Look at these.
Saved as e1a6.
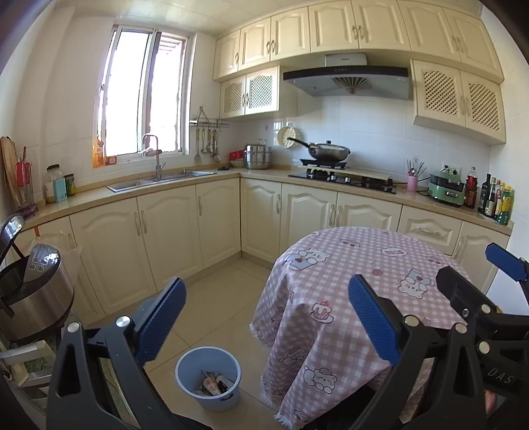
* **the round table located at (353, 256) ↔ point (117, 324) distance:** 0.6 meters.
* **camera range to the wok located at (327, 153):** 1.4 meters.
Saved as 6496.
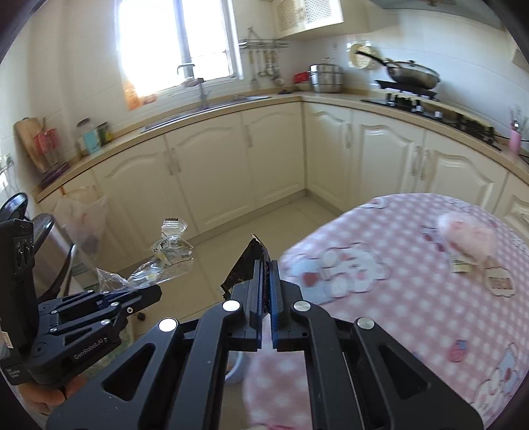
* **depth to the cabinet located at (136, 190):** 0.9 meters.
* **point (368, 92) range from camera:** 1.2 meters.
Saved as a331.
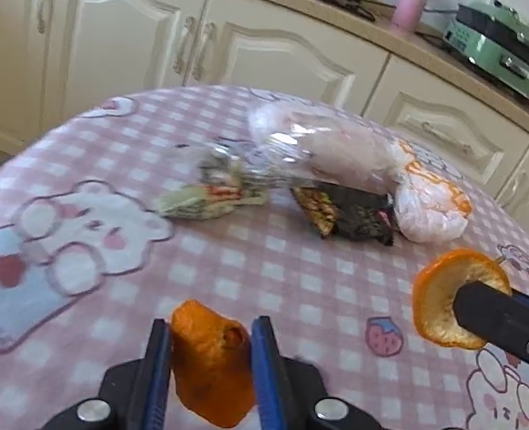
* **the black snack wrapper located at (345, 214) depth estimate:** 0.3 meters.
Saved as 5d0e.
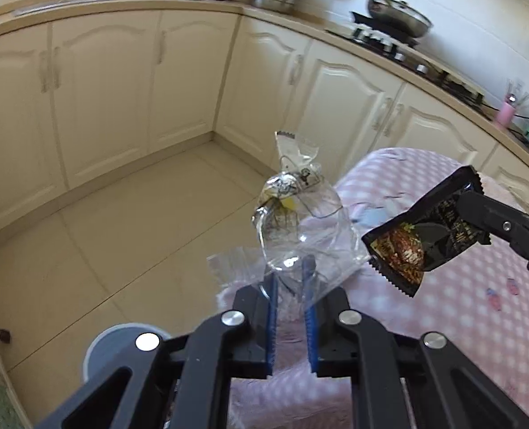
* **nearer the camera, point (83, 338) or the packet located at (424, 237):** The packet located at (424, 237).
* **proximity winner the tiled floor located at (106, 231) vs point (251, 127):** The tiled floor located at (106, 231).
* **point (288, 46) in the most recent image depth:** 1.0 meters.
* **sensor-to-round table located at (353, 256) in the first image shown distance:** 0.5 meters.
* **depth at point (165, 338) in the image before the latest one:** 0.1 meters.
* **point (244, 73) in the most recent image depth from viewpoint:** 1.2 meters.
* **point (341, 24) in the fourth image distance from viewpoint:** 1.3 meters.
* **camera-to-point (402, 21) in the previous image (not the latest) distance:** 1.1 meters.
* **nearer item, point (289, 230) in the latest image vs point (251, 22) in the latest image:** Point (289, 230) in the latest image.
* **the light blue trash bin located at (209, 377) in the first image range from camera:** 0.7 meters.
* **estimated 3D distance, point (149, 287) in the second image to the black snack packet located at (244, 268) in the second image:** 0.1 meters.
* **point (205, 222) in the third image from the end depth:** 1.3 meters.
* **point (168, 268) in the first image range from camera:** 1.3 meters.
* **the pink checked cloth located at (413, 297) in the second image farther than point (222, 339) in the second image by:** 0.1 meters.
